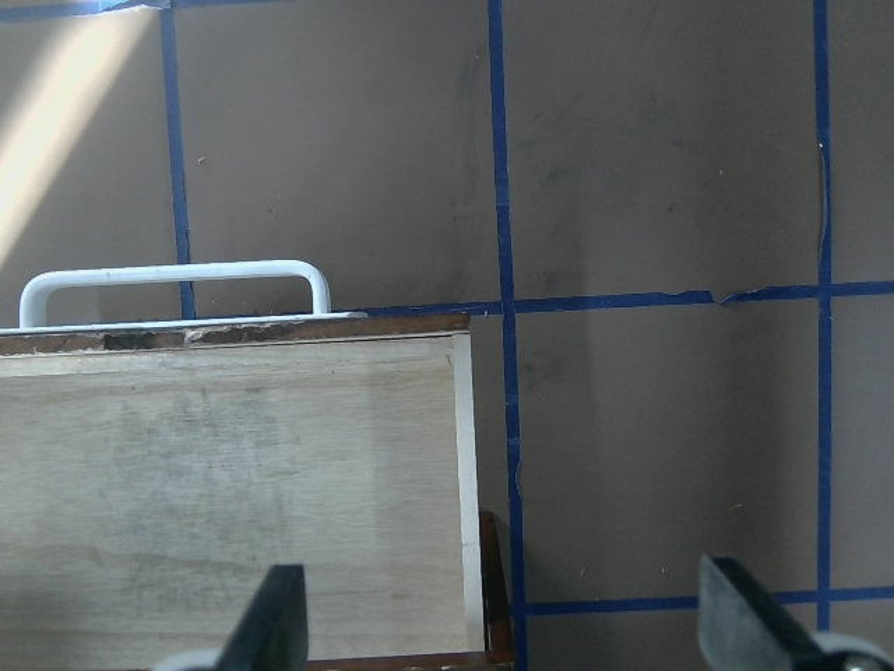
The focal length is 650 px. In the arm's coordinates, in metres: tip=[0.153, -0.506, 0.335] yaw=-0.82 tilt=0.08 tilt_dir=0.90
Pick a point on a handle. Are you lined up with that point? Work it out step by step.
Handle: at (38, 290)
Spot straight below the gripper: (480, 442)
Gap right in the image ≈ -0.234 m
Gap up in the image ≈ 0.085 m
Image right, in the arm's axes = (cos(yaw), sin(yaw)) = (cos(-0.82), sin(-0.82)) = (0.682, -0.731)
Image up, in the arm's axes = (-sin(yaw), cos(yaw)) = (0.731, 0.682)
Move = gap right × image right + gap up × image up = -0.234 × (0.682, -0.731) + 0.085 × (0.731, 0.682) = (-0.097, 0.229) m
New position = tip + move = (0.153, -0.506) + (-0.097, 0.229) = (0.056, -0.277) m
Length of the move = √((-0.097)² + 0.229²) = 0.249 m
Lined up (within 0.02 m)? 0.249 ≥ 0.02, so no
